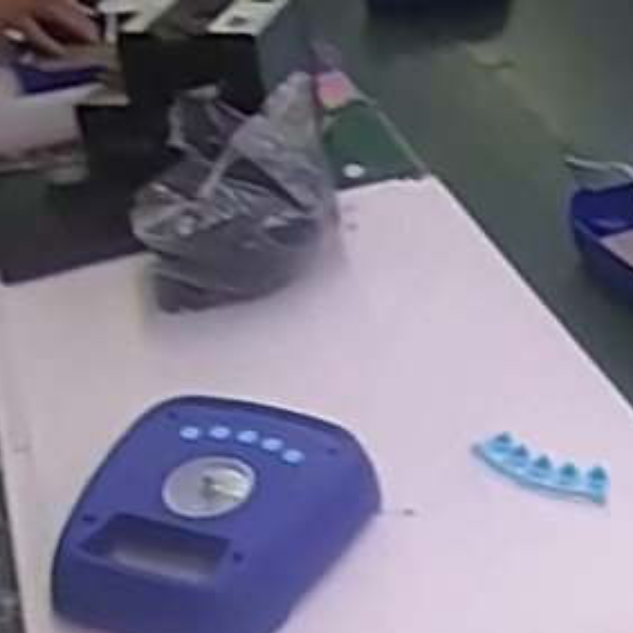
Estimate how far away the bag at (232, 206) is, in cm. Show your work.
Edge pixels: (213, 84), (213, 307)
Actual span: about 17.2 cm
Apparent span = 307 - 84 = 223 px
Focal length: about 1260 px
Distance = focal length * actual span / apparent span = 1260 * 17.2 / 223 = 97.2 cm
